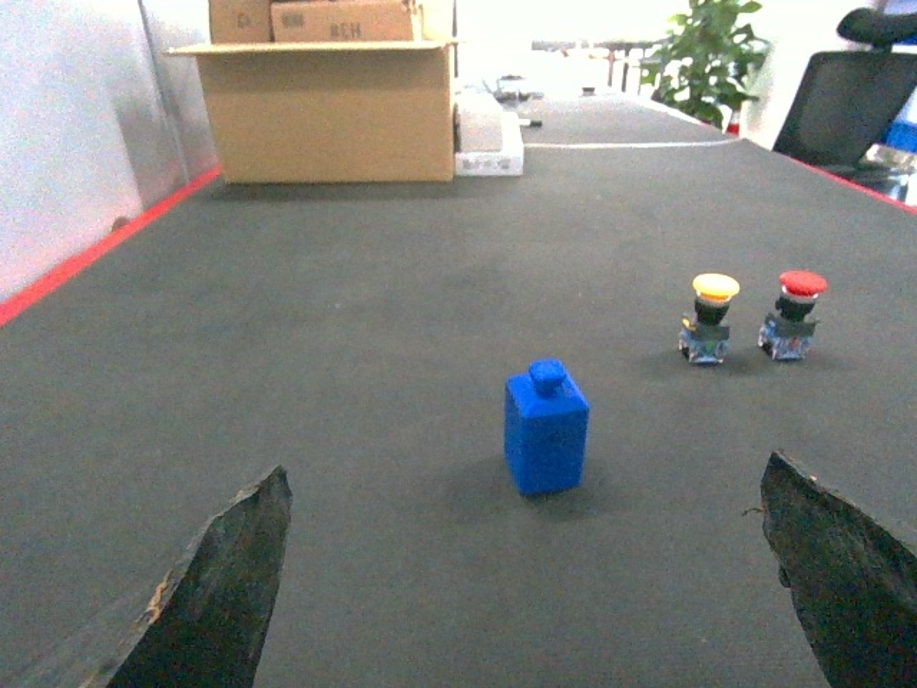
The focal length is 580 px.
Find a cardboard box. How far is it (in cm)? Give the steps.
Pixel: (239, 27)
Edges: (209, 21), (270, 21)
Apparent size = 270 - 209 = 61 px
Real size ≈ 11.3 cm
Distance from the camera = focal length * real size / apparent size = 580 * 11.3 / 61 = 107.4 cm
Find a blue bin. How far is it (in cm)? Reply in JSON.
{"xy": [546, 429], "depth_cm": 37.4}
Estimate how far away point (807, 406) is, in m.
0.485
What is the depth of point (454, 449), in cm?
44.7
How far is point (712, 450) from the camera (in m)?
0.440
